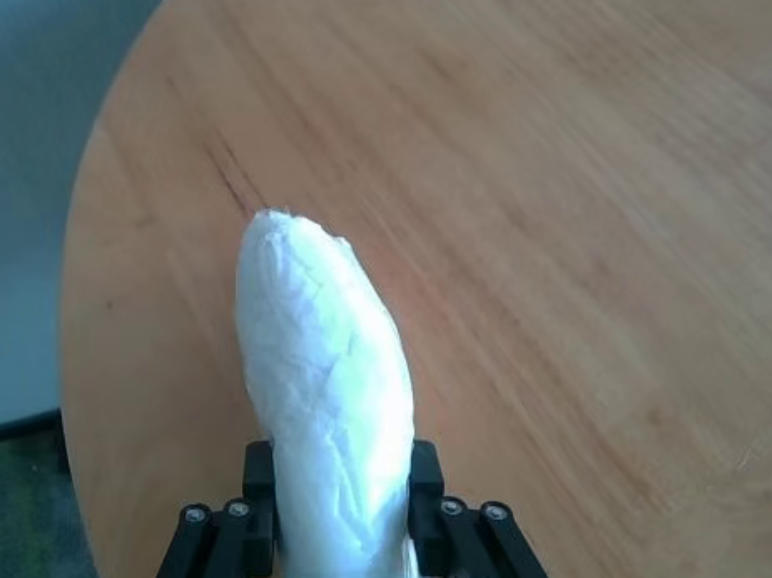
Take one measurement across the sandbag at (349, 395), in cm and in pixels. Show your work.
Actual size: about 4.0 cm
Edge pixels: (257, 412), (411, 384)
Apparent size = sqrt((411 - 257)^2 + (412 - 384)^2) = 157 px
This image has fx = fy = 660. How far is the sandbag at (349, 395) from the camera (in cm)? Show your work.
Distance from the camera = focal length * actual size / apparent size = 660 * 4.0 / 157 = 16.8 cm
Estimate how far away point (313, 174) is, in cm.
25.9
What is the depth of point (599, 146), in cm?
24.8
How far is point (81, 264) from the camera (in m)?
0.252
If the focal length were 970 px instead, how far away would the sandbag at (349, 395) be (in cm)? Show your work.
Distance from the camera = focal length * actual size / apparent size = 970 * 4.0 / 157 = 24.7 cm
